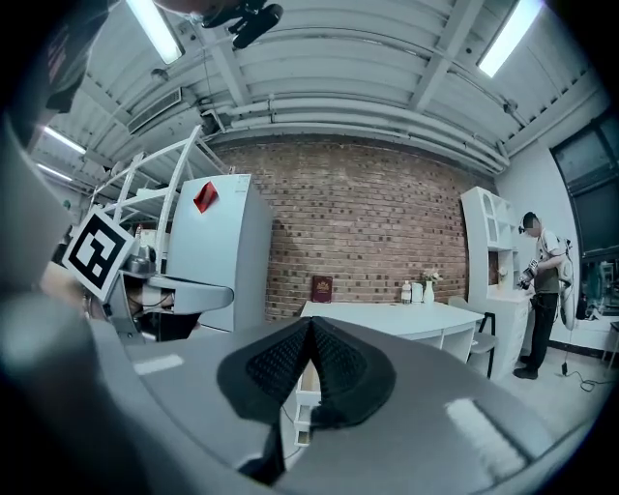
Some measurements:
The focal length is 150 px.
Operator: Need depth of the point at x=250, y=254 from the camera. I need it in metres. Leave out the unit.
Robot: 0.832
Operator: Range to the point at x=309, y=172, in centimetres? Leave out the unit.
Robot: 138.1
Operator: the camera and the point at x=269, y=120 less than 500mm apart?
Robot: Nope
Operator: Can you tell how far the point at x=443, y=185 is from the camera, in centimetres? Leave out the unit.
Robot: 131.1
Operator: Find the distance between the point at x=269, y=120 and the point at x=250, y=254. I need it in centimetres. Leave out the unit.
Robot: 141.1
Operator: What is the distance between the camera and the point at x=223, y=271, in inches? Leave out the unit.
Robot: 25.6
